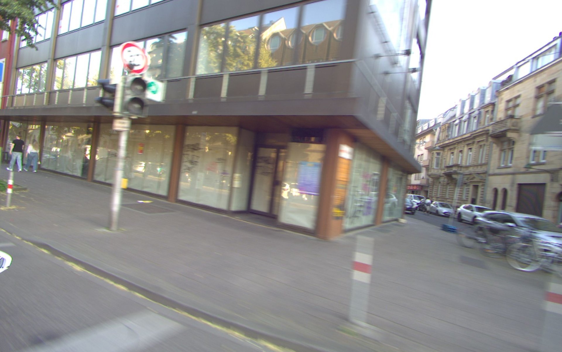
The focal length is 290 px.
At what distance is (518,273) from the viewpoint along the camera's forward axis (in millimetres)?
7049

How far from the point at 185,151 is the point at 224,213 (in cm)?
287

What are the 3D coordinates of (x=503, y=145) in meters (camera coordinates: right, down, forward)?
(21.59, -3.64, 28.20)

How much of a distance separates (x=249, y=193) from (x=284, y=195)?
2117mm

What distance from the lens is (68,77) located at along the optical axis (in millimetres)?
15672

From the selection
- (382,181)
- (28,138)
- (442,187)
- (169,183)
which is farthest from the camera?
(442,187)

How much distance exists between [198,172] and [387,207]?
27.7 feet

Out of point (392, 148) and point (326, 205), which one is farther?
point (392, 148)

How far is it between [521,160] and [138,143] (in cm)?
2970

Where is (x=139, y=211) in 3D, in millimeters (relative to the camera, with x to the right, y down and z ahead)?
(-4103, 771, 8292)

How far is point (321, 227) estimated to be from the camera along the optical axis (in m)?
7.40

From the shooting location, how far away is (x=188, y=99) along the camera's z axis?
28.1 feet

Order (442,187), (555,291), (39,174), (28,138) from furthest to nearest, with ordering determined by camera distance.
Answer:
(442,187), (28,138), (39,174), (555,291)

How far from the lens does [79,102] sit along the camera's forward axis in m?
14.6

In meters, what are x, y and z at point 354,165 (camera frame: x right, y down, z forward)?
(2.16, -0.54, 8.62)

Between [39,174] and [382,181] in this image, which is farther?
[39,174]

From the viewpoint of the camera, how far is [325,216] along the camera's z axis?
7.40 m

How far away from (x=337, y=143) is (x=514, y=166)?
2674 cm

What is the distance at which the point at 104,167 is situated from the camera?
13.2 m

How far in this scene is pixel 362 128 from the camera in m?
6.88

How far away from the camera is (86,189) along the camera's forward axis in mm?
11582

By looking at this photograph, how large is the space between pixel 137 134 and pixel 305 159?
7955mm

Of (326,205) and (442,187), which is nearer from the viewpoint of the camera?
(326,205)
